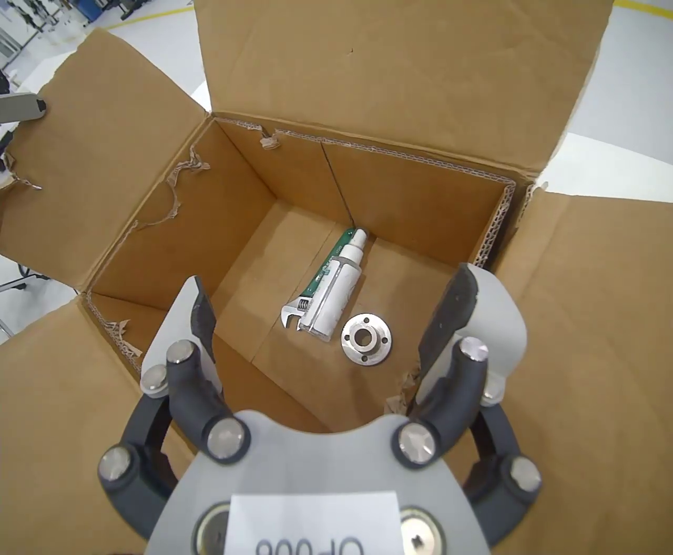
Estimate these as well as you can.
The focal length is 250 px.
How far does the spot at pixel (359, 357) sit from the spot at pixel (371, 417) (millimetres)?
about 61 mm
How far does the spot at pixel (157, 443) sit from the spot at pixel (461, 228) (millimetres)?
about 226 mm
How far does the spot at pixel (272, 351) sit from the spot at pixel (499, 428) (millimetres)?
about 284 mm
